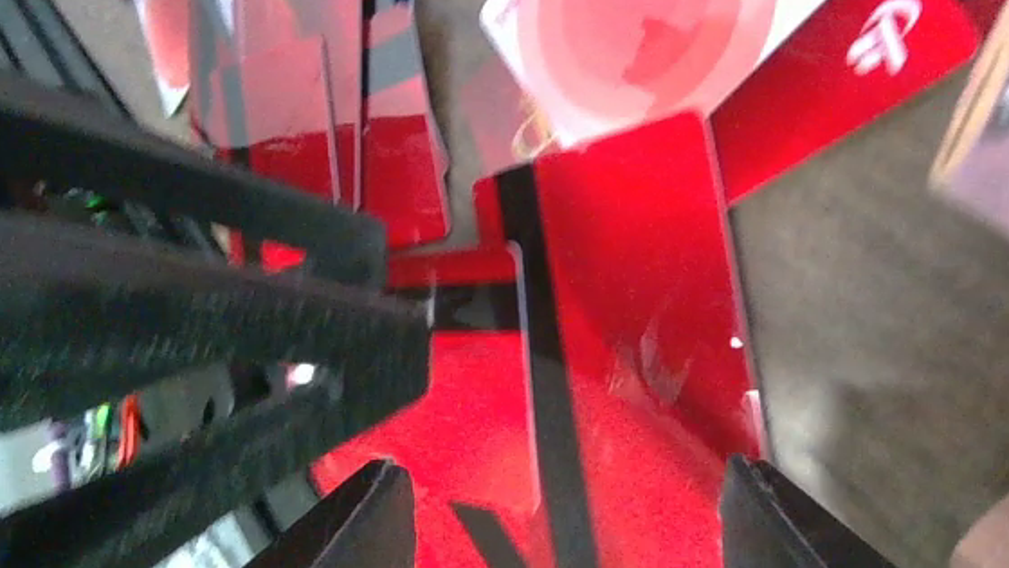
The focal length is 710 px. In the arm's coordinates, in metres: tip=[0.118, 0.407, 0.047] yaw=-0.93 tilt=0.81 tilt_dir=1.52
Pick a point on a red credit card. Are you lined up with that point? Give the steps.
Red credit card: at (644, 384)
Going straight down, the gripper lands at: (683, 459)
Gap right in the picture ≈ -0.007 m
Gap up in the picture ≈ 0.012 m
Picture right, in the arm's axes = (cos(yaw), sin(yaw)) = (cos(-0.93), sin(-0.93)) = (0.598, -0.802)
Picture up, in the arm's axes = (-sin(yaw), cos(yaw)) = (0.802, 0.598)
Move = gap right × picture right + gap up × picture up = -0.007 × (0.598, -0.802) + 0.012 × (0.802, 0.598) = (0.005, 0.013) m
New position = tip + move = (0.118, 0.407) + (0.005, 0.013) = (0.123, 0.420) m
Distance to move = √(0.005² + 0.013²) = 0.014 m
Lined up (within 0.02 m)? 0.014 < 0.02, so yes
